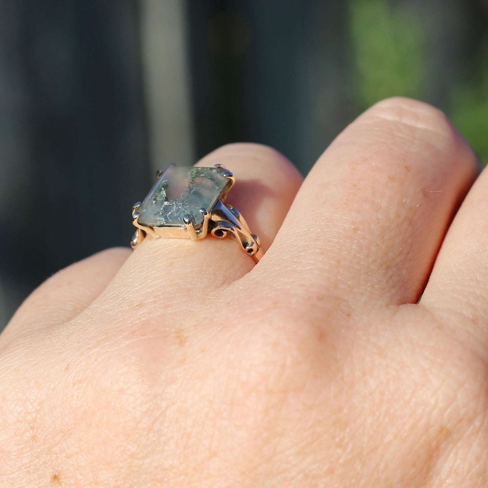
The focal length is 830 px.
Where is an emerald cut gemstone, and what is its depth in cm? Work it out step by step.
Pixel: (182, 196)
Edges: (138, 219), (223, 175)
Size in the image = sqrt((223 - 138)**2 + (219 - 175)**2) = 96 px
Physical size ~ 1.4 cm
Distance from the camera = focal length * physical size / size in the image = 830 * 1.4 / 96 = 12.1 cm
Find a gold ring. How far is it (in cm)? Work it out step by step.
Pixel: (193, 209)
Edges: (135, 204), (258, 237)
Size in the image = sqrt((258 - 135)**2 + (237 - 204)**2) = 127 px
Physical size ~ 1.8 cm
Distance from the camera = focal length * physical size / size in the image = 830 * 1.8 / 127 = 11.8 cm
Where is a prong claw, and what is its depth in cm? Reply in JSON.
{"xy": [204, 222], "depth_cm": 11.9}
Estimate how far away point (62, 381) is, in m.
0.107
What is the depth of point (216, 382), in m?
0.099
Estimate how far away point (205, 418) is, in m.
0.099
